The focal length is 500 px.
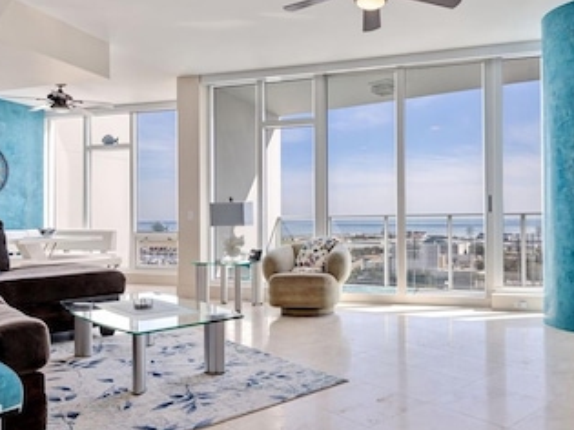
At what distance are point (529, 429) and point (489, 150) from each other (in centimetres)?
375

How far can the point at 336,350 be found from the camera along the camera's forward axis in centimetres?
381

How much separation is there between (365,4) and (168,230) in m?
5.50

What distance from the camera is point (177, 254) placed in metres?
7.37

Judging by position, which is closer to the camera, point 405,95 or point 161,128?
point 405,95

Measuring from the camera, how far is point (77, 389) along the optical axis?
10.2 feet

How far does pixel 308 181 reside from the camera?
21.3 ft

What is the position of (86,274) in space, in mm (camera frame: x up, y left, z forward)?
(-506, 1668, 4440)

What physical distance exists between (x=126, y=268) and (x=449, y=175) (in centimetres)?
525

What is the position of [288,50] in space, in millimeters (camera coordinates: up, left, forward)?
(1825, -52, 5598)

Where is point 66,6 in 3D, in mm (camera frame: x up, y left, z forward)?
(1787, 1857, 4538)

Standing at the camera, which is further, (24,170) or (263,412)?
(24,170)

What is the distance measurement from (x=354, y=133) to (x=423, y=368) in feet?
11.9

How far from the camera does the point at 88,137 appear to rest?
872 centimetres

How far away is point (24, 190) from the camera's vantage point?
848cm

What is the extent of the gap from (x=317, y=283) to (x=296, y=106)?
262 centimetres

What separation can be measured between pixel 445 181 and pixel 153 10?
3512mm

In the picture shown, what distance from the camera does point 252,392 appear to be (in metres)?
2.92

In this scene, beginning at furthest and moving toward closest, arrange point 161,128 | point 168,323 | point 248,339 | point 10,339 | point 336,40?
1. point 161,128
2. point 336,40
3. point 248,339
4. point 168,323
5. point 10,339

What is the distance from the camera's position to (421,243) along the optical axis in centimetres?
582

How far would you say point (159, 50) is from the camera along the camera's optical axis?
18.6ft

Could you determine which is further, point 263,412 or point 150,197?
point 150,197

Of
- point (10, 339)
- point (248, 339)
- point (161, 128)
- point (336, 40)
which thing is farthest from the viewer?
point (161, 128)
